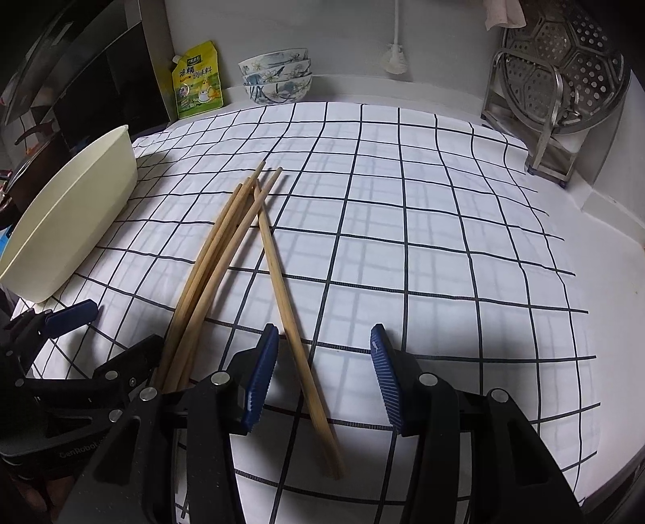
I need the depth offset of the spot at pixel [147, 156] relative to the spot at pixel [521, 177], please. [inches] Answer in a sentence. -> The depth of the spot at pixel [147, 156] minus the depth of the spot at pixel [521, 177] comes out to 3.5 inches.
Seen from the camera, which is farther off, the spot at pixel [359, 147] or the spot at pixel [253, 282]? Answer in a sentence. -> Looking at the spot at pixel [359, 147] and the spot at pixel [253, 282], the one further back is the spot at pixel [359, 147].
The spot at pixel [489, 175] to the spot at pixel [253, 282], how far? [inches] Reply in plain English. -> Straight-line distance, the spot at pixel [489, 175] to the spot at pixel [253, 282]: 10.3 inches.
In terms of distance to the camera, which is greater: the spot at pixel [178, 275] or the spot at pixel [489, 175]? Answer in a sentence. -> Depth comparison of the spot at pixel [178, 275] and the spot at pixel [489, 175]: the farther is the spot at pixel [489, 175].
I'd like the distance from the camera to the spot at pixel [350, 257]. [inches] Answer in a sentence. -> The camera's distance to the spot at pixel [350, 257] comes out to 6.3 inches.
